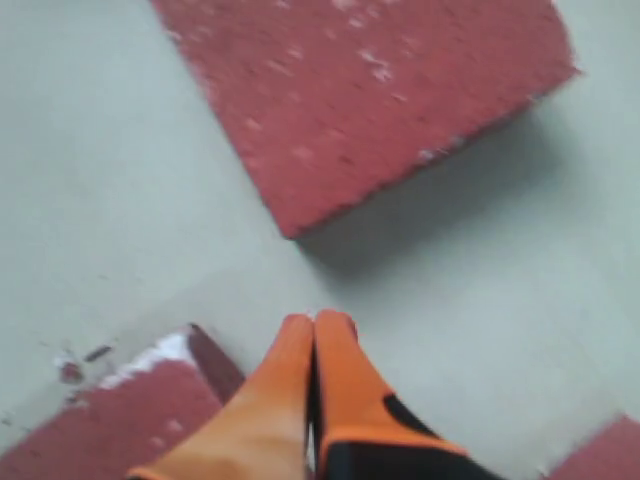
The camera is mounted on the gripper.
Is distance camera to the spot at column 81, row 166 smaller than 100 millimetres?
no
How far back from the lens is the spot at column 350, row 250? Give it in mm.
212
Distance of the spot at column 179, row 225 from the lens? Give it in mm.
214
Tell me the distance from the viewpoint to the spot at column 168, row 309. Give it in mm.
212
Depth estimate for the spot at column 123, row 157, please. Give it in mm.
216
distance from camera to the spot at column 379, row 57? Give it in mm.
168
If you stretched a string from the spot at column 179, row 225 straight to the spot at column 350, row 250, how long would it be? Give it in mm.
75
